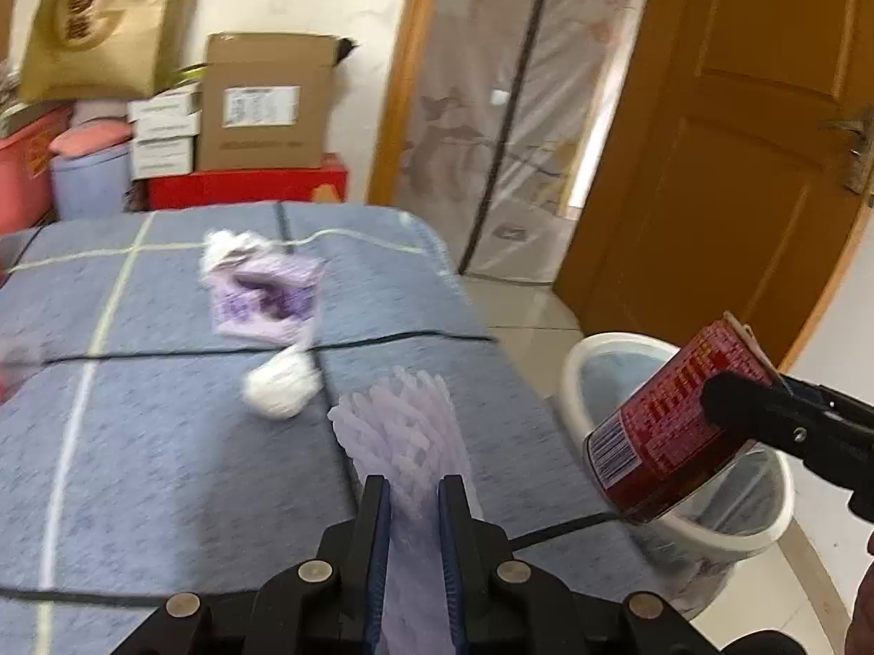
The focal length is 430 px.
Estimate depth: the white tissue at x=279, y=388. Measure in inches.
Around 8.6 inches.
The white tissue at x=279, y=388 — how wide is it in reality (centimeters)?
Around 4.2 centimeters.
